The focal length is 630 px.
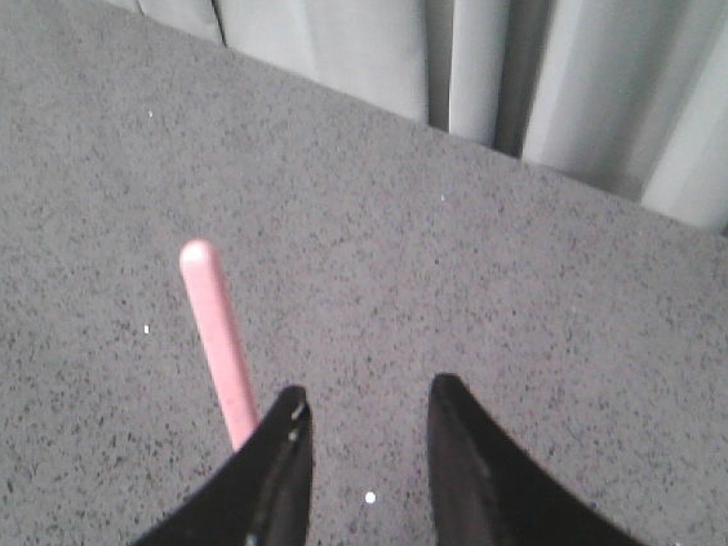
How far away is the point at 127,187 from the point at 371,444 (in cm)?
24.6

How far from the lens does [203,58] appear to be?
0.523m

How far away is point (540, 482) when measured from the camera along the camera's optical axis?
7.8 centimetres

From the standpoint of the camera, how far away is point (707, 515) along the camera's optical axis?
11.61 inches

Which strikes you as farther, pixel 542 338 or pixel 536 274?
pixel 536 274

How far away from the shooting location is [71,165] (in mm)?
445

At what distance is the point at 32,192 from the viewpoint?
43.0cm

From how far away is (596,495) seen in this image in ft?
0.989

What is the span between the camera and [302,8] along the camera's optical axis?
0.458 metres

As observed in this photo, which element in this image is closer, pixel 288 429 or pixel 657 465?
pixel 288 429

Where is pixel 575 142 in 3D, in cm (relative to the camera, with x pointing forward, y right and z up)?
(43.5, 14.5, 8.9)

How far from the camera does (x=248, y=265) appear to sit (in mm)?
389

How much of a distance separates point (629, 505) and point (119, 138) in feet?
1.309

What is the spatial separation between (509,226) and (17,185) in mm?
331

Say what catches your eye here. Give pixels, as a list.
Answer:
- chopstick (221, 342)

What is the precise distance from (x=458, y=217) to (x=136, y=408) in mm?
222

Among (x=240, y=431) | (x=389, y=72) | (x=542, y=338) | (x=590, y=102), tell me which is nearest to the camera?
(x=240, y=431)

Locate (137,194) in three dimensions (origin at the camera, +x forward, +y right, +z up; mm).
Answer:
(427, -152, 53)
